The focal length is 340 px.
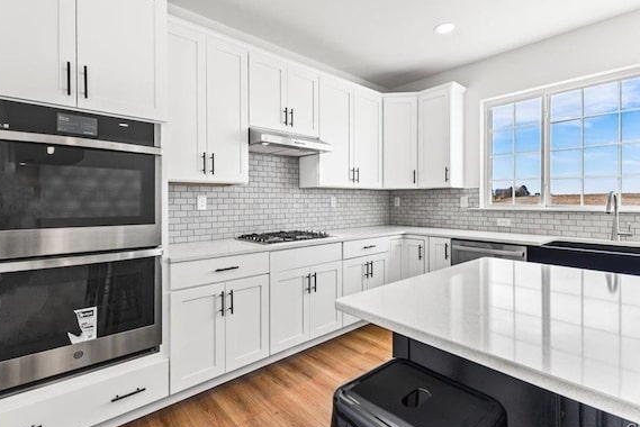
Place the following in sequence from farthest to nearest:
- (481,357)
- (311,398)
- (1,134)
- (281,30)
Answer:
(281,30) > (311,398) > (1,134) > (481,357)

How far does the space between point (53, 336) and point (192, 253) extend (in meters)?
0.80

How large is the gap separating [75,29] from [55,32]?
3.6 inches

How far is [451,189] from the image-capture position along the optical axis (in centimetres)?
397

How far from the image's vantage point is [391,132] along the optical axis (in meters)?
3.94

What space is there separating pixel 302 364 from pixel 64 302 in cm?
170

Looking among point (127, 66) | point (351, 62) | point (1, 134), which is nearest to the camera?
point (1, 134)

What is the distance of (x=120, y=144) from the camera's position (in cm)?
181

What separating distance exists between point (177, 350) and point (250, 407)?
58 centimetres

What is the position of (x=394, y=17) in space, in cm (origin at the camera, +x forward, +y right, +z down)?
(276, 61, -163)

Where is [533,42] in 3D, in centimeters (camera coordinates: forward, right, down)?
(325, 204, -164)

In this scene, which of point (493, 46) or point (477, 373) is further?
point (493, 46)

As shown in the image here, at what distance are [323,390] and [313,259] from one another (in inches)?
38.1

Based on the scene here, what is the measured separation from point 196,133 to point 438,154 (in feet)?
8.55

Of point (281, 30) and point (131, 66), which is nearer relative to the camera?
point (131, 66)

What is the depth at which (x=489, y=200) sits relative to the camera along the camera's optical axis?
3789 millimetres

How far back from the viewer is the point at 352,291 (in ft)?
10.4

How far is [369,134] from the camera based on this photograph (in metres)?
3.79

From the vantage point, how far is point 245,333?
2.38 meters

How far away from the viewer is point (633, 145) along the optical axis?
2.93 meters

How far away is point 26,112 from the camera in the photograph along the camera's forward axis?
60.2 inches

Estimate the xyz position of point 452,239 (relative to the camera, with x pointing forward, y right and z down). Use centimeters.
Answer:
(333, 128, 25)

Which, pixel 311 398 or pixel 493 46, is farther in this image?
pixel 493 46
